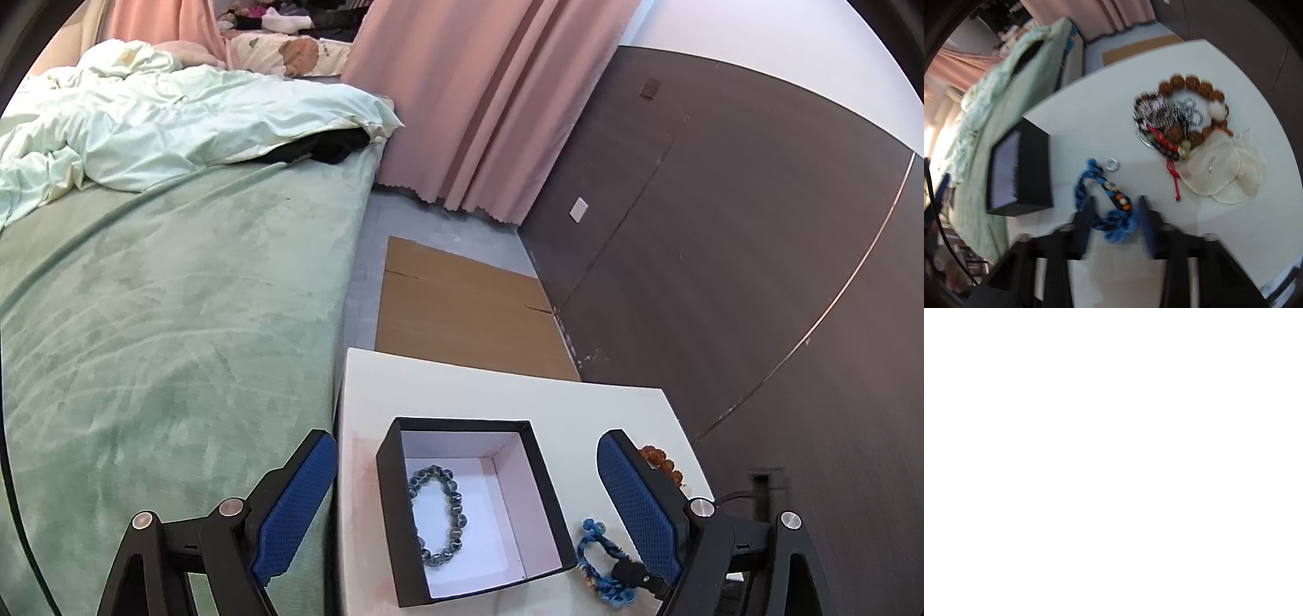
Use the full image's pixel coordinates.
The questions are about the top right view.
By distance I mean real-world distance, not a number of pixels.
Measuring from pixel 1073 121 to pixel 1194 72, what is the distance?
0.178 metres

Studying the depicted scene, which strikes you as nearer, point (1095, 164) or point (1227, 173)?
point (1227, 173)

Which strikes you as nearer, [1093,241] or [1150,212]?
[1150,212]

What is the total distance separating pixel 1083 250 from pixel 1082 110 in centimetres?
17.4

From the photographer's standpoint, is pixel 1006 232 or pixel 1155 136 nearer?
pixel 1155 136

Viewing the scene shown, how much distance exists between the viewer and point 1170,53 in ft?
0.535

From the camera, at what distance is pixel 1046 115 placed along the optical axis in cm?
22.0

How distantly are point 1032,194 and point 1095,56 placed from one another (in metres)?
1.270

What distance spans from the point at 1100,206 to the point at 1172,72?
0.184 meters

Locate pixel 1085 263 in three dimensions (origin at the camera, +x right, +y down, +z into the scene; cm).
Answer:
(-3.2, 10.6, 12.5)

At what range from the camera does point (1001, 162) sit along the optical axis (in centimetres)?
18.0

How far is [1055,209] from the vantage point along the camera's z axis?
15.7cm

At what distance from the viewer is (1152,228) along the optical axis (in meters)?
0.077

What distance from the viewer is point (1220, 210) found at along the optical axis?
9.7 cm

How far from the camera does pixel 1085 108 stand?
188 millimetres

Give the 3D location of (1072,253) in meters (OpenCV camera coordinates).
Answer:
(-0.023, 0.048, 0.064)

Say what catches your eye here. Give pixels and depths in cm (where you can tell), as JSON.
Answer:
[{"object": "red cord", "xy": [1175, 175]}, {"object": "sheer cream pouch", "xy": [1225, 166], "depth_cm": 10.4}, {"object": "small silver ring", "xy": [1112, 163]}, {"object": "brown bead bracelet", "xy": [1194, 83]}, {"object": "blue braided bracelet", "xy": [1113, 228]}]

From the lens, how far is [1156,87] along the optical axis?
0.155m
